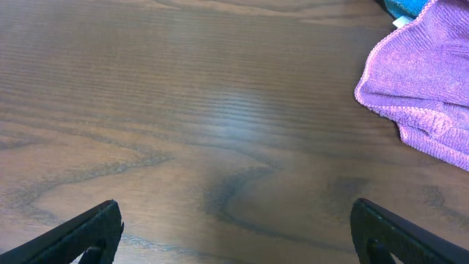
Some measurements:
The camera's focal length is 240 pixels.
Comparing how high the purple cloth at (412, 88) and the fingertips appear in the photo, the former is higher.
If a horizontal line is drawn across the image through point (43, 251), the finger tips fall above it.
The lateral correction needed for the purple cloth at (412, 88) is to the right.
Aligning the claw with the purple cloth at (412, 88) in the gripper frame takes 154 millimeters to the right and 20 millimeters up.
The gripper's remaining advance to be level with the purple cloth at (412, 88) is 129 millimeters.
